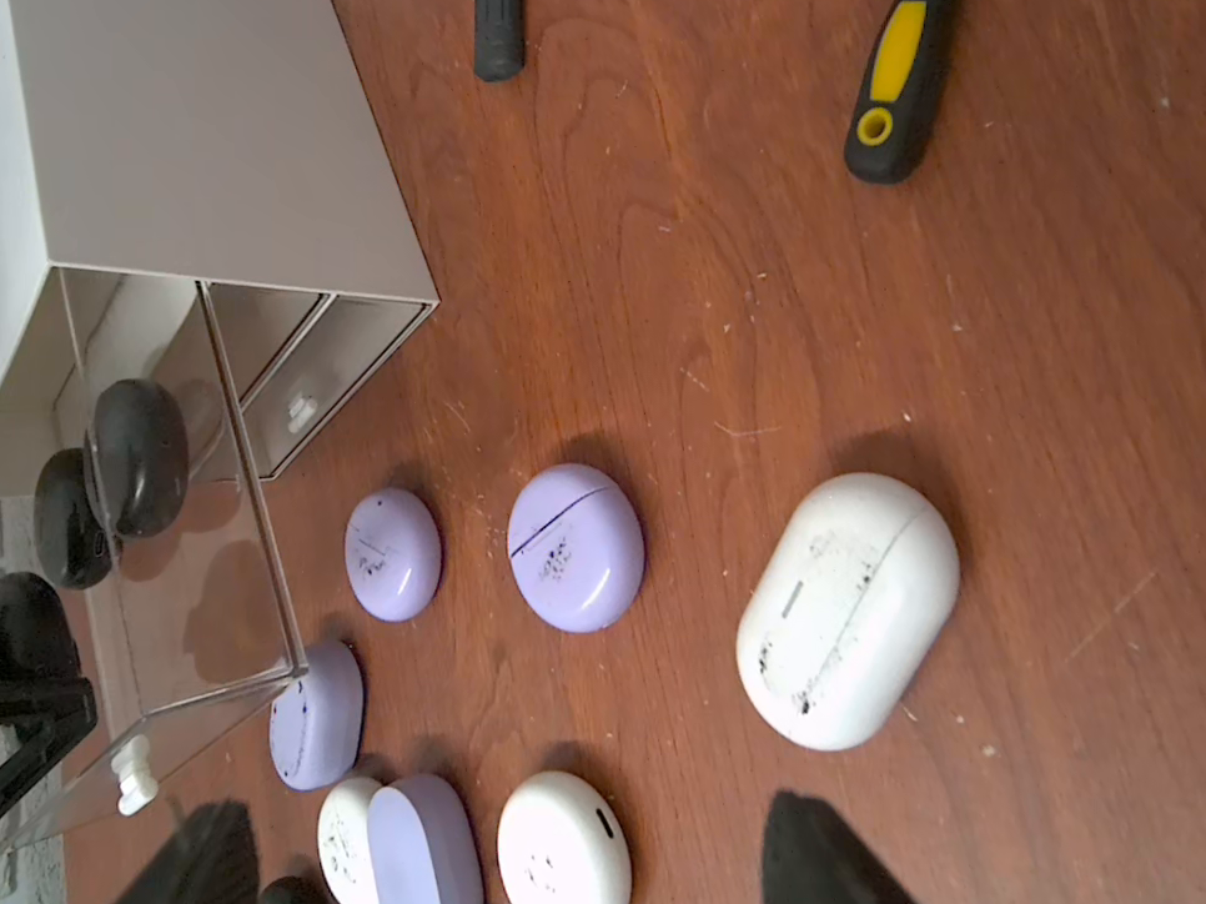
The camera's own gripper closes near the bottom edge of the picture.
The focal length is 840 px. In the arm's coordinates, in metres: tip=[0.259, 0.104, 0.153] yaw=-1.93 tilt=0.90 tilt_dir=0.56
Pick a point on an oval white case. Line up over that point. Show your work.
Oval white case: pixel (847, 611)
Spot straight below the gripper: (934, 634)
Error right in the picture ~ -0.015 m
Error up in the picture ~ 0.004 m
Picture right, in the arm's axes = (cos(yaw), sin(yaw)) = (cos(-1.93), sin(-1.93)) = (-0.352, -0.936)
Picture up, in the arm's axes = (-sin(yaw), cos(yaw)) = (0.936, -0.352)
Move = error right * picture right + error up * picture up = -0.015 * (-0.352, -0.936) + 0.004 * (0.936, -0.352) = (0.009, 0.013) m
Target = tip + move = (0.259, 0.104) + (0.009, 0.013) = (0.268, 0.117) m
Distance to move = sqrt(0.009**2 + 0.013**2) = 0.016 m
Lined up already (within 0.02 m)? 0.016 < 0.02, so yes
